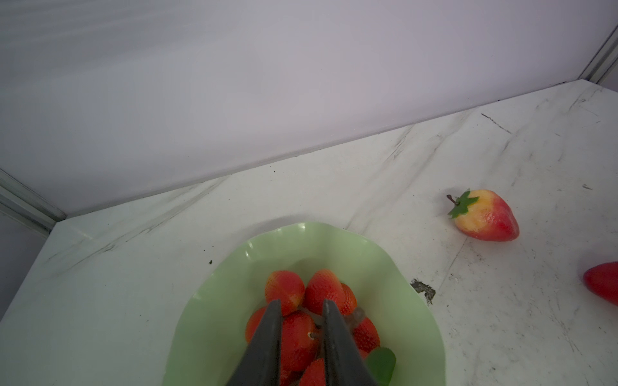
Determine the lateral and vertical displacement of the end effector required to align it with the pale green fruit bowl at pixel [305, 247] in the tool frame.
0.4cm to the right; 8.1cm down.
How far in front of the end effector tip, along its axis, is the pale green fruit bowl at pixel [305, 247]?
13.6cm.
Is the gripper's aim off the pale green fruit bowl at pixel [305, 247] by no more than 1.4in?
No.
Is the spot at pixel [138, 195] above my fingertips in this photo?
Yes.
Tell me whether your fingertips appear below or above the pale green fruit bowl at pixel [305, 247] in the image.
Below.
